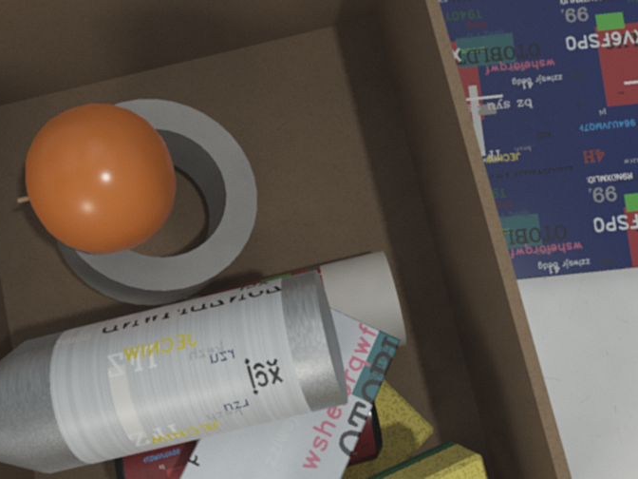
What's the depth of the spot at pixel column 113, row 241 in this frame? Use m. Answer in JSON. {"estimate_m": 0.337}
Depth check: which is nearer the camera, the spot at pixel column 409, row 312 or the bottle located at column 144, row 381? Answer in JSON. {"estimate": "bottle located at column 144, row 381"}
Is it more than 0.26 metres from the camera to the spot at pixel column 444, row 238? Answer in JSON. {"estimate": true}
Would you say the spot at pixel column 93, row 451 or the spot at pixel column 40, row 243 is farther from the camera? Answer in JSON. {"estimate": "spot at pixel column 40, row 243"}
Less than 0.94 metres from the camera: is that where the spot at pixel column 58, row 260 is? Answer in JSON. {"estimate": true}
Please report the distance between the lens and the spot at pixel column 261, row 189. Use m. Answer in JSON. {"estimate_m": 0.480}
